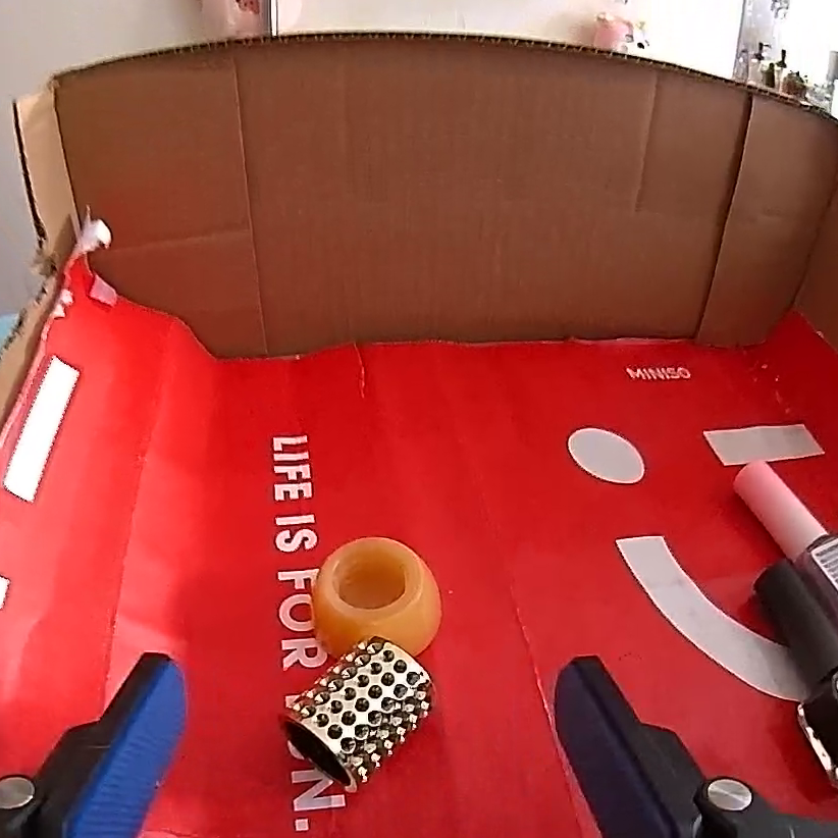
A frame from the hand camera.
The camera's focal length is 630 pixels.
At what distance from the camera does the open cardboard box @ (424,197) appear?
a) 14 cm
b) 36 cm
c) 9 cm
d) 23 cm
d)

ok so the red paper sheet @ (455,484) and the studded metal cylinder @ (361,711), which one is further away from the camera in this shot
a) the red paper sheet
b) the studded metal cylinder
a)

